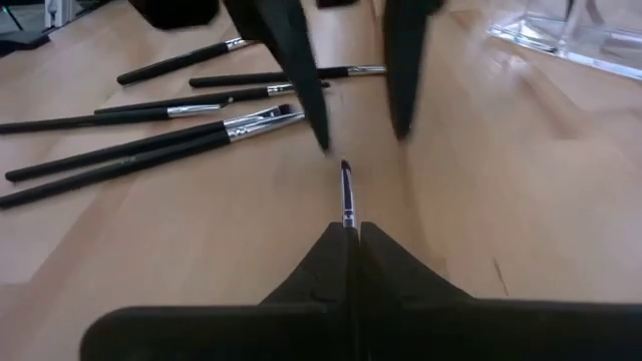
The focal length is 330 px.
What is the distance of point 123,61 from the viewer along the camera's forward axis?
0.843 ft

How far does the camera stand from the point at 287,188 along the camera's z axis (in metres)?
0.141

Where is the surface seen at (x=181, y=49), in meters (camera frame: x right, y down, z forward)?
(-0.113, -0.110, 0.267)

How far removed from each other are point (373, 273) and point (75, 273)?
10.8 centimetres

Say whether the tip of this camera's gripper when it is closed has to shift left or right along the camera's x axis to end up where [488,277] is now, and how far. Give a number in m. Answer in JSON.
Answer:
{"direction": "right", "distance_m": 0.044}

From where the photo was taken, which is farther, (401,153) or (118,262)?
(401,153)

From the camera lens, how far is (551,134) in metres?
0.156

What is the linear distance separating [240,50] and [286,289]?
0.775 feet

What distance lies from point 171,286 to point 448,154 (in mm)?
127

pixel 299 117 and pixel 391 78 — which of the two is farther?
pixel 299 117

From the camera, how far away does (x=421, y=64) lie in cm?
11.3

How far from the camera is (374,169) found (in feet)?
0.479

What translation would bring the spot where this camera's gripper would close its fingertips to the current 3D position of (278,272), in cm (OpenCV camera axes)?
(-2.4, 1.2, 0.2)

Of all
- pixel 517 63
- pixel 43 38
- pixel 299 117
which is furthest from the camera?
pixel 43 38

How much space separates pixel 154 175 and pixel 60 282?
0.185ft

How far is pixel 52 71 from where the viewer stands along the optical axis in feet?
0.826

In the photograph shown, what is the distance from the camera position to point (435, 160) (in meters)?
0.147

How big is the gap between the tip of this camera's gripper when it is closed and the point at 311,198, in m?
0.032

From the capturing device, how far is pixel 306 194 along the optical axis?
13.8 centimetres

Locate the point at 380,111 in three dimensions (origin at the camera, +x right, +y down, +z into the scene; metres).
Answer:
(0.034, -0.039, 0.180)

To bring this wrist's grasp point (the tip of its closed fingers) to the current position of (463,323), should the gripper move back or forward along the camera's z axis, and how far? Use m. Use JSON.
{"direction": "back", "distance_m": 0.069}

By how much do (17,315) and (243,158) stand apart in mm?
97

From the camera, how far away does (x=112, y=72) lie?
9.52 inches

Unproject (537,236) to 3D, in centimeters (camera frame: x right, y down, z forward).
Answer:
(7.8, 1.9, 11.5)

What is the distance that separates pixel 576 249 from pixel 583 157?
55 mm

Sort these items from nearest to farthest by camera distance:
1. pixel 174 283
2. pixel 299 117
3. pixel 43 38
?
pixel 174 283
pixel 299 117
pixel 43 38

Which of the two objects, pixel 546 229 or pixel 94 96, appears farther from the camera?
pixel 94 96
